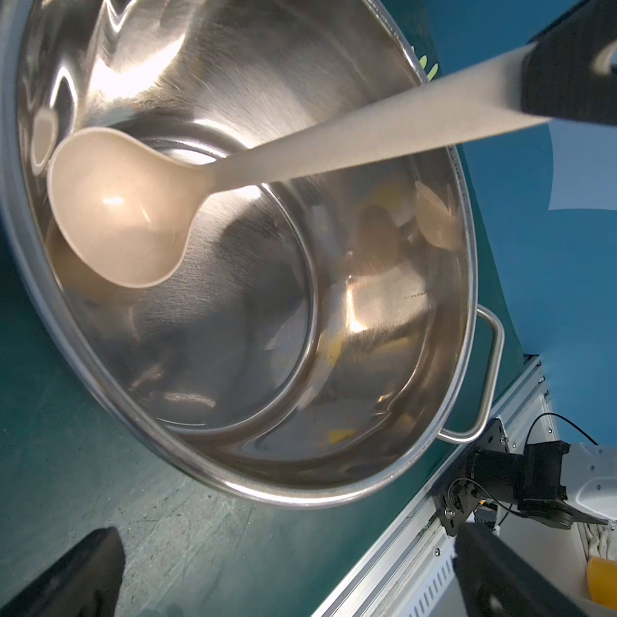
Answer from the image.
the matt cream plastic ladle at (122, 214) depth: 0.205 m
the matt cream plastic ladle at (122, 214) vert. offset from the gripper's centerline, wrist cam: up 0.051 m
the matt cream plastic ladle at (122, 214) sideways correction: left 0.099 m
